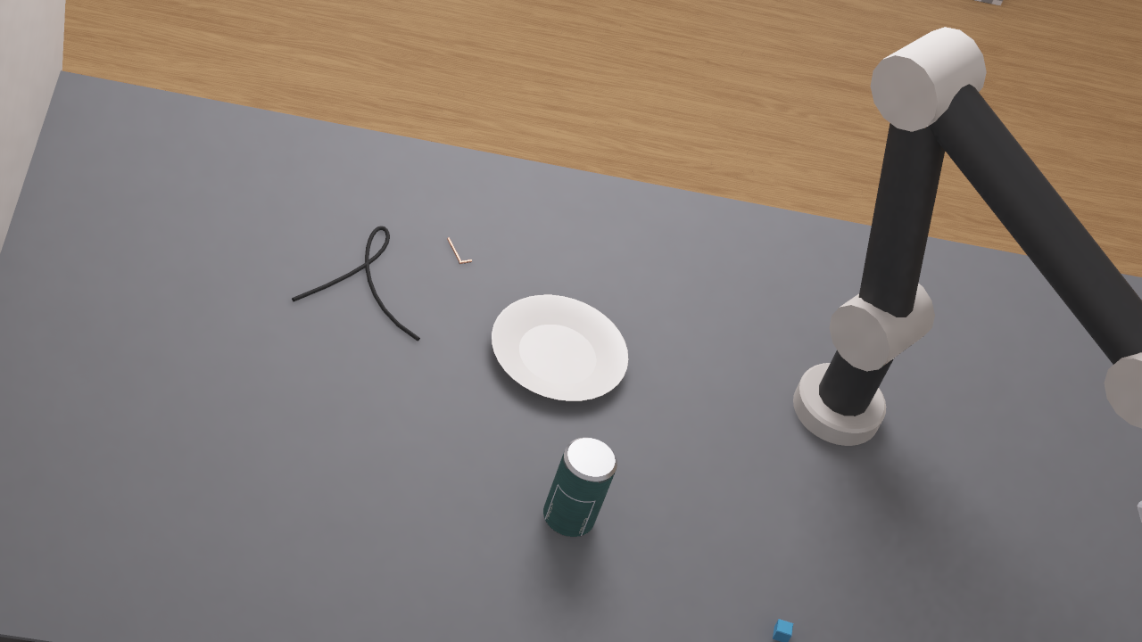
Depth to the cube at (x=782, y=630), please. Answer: 7.5 ft.
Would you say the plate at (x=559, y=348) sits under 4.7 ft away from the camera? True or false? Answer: False.
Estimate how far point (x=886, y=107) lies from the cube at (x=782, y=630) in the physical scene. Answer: 2.1 ft.
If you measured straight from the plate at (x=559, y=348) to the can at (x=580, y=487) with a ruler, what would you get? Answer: 1.1 ft.
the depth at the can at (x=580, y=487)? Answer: 7.4 ft.
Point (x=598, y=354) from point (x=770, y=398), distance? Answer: 0.8 ft.
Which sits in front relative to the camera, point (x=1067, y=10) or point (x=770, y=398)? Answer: Point (x=770, y=398).
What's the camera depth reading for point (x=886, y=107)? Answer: 7.3 ft.
